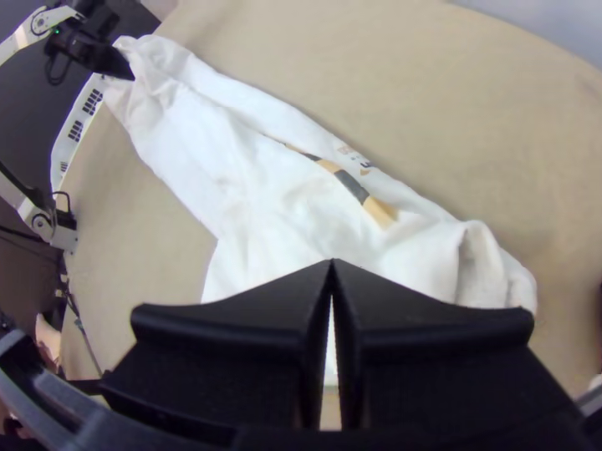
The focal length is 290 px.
camera depth of pixel column 416, row 62 (metres) ... 0.235
farther object (pixel column 484, row 22 | pixel column 554, row 320) ... pixel column 484, row 22
depth of pixel column 455, row 17 (metres) ... 0.223
closest between pixel column 336, row 103 and pixel column 151, row 179 ... pixel column 336, row 103
depth of pixel column 477, row 33 (metres) ... 0.209
